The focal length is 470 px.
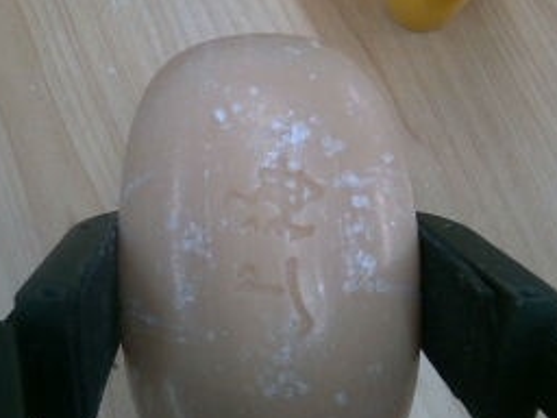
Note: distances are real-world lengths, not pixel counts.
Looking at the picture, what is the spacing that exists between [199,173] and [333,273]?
0.091 feet

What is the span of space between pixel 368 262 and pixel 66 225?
0.12 m

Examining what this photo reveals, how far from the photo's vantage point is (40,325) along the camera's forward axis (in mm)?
63

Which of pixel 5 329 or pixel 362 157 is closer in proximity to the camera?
pixel 5 329

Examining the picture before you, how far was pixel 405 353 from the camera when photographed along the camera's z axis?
0.08m

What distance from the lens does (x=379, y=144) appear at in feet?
0.28

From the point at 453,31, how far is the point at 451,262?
142 mm

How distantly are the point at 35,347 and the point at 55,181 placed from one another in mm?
111

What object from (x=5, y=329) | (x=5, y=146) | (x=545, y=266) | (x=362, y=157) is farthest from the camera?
(x=545, y=266)

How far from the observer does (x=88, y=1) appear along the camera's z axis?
0.572 feet

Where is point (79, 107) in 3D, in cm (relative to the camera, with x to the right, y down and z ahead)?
(-7.3, -3.7, 16.6)

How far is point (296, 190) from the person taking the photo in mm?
79

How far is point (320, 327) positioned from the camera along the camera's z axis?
76 mm

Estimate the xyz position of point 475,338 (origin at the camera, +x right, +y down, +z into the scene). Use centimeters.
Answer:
(3.1, 2.0, 7.7)

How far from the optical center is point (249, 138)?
0.264ft

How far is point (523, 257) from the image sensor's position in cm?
18.2

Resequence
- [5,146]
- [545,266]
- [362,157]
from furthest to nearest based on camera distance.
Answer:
[545,266], [5,146], [362,157]

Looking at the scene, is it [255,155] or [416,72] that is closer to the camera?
[255,155]

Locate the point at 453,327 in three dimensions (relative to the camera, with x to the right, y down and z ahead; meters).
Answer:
(0.029, 0.020, 0.082)

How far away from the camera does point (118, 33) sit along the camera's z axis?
0.17m

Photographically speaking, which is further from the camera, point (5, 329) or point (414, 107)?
point (414, 107)
